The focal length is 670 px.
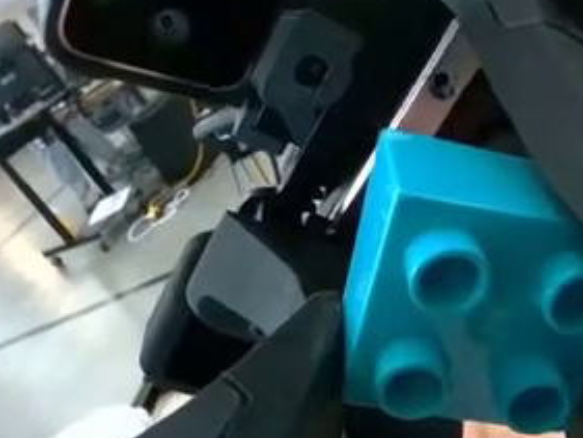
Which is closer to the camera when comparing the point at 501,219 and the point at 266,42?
the point at 501,219

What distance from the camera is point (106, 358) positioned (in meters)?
3.41

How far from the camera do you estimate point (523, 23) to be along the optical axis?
93 mm

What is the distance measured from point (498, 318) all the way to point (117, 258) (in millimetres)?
4648

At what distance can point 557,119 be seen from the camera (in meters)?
0.08

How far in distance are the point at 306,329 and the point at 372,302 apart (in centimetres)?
1.1

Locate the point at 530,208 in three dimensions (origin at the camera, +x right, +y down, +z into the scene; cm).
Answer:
(2.9, -0.1, 7.8)

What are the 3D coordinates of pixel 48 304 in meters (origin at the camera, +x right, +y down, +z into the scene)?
(-1.515, 0.537, 4.515)

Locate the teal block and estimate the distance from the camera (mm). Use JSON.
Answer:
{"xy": [478, 287], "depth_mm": 77}

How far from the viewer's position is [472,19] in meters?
0.10

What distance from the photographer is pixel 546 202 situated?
0.260 feet

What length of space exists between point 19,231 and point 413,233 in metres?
6.20

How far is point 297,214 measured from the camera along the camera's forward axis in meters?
0.17

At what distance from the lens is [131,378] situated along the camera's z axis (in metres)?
3.10

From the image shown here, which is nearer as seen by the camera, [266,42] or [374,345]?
[374,345]

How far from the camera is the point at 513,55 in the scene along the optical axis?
0.302 ft

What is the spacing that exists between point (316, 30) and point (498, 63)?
0.222 ft

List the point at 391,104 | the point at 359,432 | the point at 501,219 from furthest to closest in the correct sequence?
the point at 391,104, the point at 359,432, the point at 501,219
